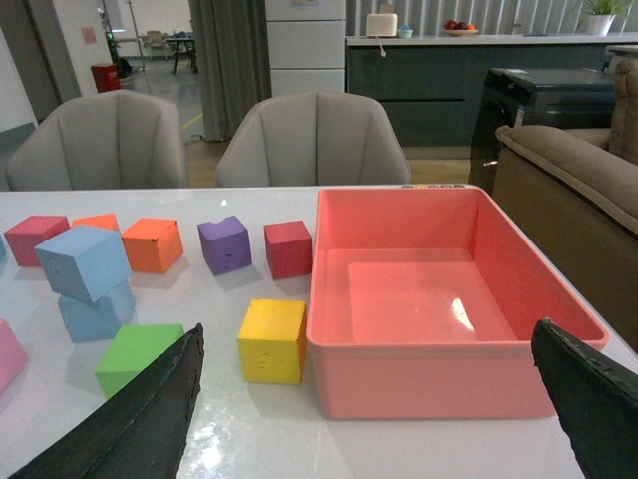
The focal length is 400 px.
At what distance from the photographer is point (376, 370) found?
1.081 feet

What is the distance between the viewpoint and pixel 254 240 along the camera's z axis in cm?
68.0

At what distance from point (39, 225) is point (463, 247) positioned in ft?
2.17

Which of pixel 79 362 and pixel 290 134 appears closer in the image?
pixel 79 362

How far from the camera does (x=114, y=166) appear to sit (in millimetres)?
1086

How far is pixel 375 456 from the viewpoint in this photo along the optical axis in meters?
0.34

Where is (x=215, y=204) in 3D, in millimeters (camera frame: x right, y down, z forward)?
(-216, -83, 822)

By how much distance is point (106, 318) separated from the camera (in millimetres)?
454

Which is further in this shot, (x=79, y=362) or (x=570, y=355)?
(x=79, y=362)

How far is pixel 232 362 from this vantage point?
0.44 metres

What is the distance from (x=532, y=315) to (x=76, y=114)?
116.1cm

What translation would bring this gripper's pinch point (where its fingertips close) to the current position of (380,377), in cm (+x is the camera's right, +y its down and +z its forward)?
(4.3, 9.0, 23.4)

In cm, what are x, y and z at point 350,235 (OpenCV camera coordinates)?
(4.8, -1.5, 62.9)

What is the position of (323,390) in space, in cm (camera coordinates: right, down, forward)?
(0.3, 12.9, 34.9)

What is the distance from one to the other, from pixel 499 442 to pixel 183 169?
3.025ft

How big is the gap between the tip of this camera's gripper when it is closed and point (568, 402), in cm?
5.0

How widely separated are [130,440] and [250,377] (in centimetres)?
36.2

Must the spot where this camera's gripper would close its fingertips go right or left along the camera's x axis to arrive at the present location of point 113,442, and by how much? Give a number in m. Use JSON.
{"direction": "left", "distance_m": 0.042}

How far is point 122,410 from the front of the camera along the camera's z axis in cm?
7.1

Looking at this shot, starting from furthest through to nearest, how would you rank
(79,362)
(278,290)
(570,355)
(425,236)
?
(425,236) → (278,290) → (79,362) → (570,355)

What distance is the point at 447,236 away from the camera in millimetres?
622

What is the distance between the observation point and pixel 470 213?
60.2 centimetres

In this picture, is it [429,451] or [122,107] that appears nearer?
[429,451]

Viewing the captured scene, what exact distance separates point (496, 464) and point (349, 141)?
33.44 inches

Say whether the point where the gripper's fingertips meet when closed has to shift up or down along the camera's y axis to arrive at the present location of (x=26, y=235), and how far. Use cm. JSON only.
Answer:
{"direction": "up", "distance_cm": 3.6}

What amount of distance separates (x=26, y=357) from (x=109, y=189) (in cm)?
75.9

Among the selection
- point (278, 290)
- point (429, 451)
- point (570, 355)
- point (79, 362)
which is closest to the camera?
point (570, 355)
